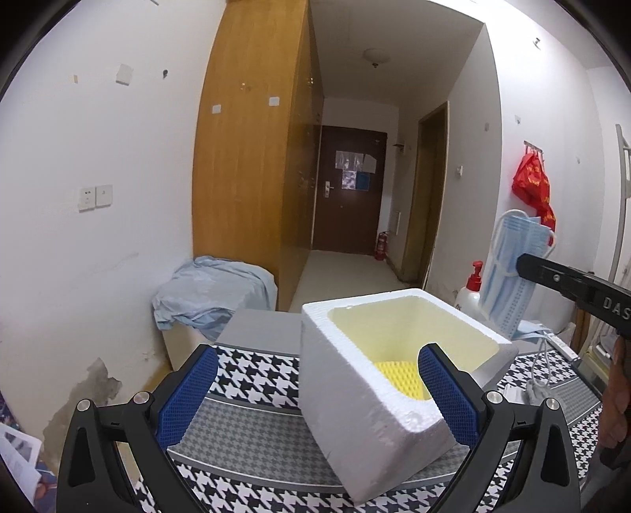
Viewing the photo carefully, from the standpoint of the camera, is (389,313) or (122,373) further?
(122,373)

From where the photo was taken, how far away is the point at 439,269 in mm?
1919

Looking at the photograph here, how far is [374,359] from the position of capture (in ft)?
1.03

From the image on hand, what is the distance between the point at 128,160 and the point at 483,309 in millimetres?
1212

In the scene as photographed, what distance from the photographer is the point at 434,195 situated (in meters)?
2.22

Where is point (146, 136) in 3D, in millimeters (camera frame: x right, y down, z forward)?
(-790, -637, 775)

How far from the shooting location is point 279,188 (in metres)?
1.29

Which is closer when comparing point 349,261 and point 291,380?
point 291,380

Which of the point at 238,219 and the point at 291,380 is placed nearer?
the point at 291,380

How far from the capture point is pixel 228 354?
0.40 m

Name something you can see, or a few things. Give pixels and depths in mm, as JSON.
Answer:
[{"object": "foam box", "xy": [355, 394], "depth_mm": 163}]

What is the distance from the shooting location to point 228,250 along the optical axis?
4.709 ft

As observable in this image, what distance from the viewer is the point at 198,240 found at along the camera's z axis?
1.42 metres

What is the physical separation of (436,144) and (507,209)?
1.50 metres

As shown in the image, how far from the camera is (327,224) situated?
3852mm

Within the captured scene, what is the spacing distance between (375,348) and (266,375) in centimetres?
18.1

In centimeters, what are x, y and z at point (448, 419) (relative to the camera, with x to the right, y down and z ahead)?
(5.2, 5.7, 7.3)

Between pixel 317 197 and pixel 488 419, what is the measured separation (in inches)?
152.86
